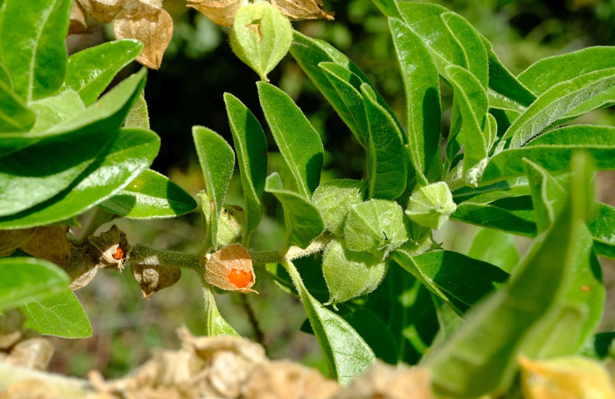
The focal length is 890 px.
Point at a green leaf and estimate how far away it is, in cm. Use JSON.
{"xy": [418, 97], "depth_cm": 22.7}
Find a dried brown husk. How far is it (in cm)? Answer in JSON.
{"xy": [146, 32], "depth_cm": 25.3}
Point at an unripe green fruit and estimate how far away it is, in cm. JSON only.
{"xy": [431, 205], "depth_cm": 21.9}
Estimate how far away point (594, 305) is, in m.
0.177
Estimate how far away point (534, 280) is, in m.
0.156
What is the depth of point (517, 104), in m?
0.241
